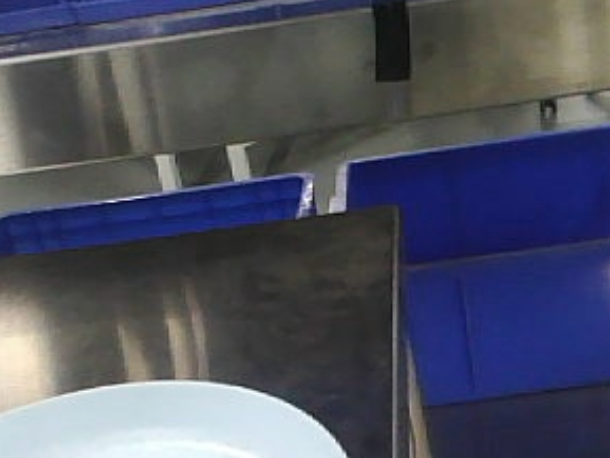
The distance from the camera to the spot at [41, 380] is 17.7 inches.
From the camera, the spot at [549, 271] is more distant than the spot at [321, 22] by 21.2 inches.
Between the spot at [560, 410] and the spot at [62, 283], the nearer to the camera turns out to be the spot at [62, 283].
The spot at [577, 427] is at a depth of 41.7 inches.
